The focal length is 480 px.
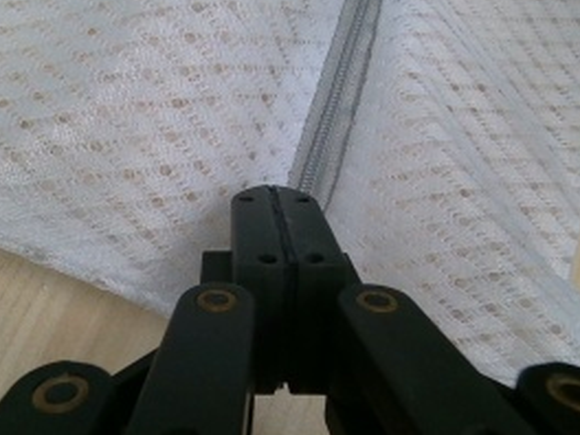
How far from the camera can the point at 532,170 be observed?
0.140 meters

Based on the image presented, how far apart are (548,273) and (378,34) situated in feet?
0.248

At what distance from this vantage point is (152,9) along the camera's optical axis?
4.12 inches

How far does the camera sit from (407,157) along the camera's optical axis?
12.5 cm

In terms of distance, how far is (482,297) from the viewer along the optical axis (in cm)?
11.7

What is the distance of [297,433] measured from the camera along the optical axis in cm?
11.0

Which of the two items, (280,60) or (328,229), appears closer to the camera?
(328,229)

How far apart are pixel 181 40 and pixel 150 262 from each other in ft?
0.163

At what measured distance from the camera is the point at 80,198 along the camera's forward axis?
0.097 m

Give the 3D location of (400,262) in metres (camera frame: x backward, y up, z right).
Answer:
(-0.115, -0.011, 0.025)

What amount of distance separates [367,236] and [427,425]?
6.9 centimetres

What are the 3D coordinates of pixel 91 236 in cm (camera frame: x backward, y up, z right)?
(-9.7, -0.4, -4.2)

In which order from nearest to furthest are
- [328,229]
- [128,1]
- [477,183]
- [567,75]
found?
1. [328,229]
2. [128,1]
3. [477,183]
4. [567,75]

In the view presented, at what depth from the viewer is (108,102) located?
10.0 centimetres

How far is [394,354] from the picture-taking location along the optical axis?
5.8 cm

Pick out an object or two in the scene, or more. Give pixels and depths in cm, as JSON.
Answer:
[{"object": "grey zipper tape", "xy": [343, 86], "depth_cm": 12.3}]

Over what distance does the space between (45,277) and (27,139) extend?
0.030 m

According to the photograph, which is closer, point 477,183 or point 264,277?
point 264,277
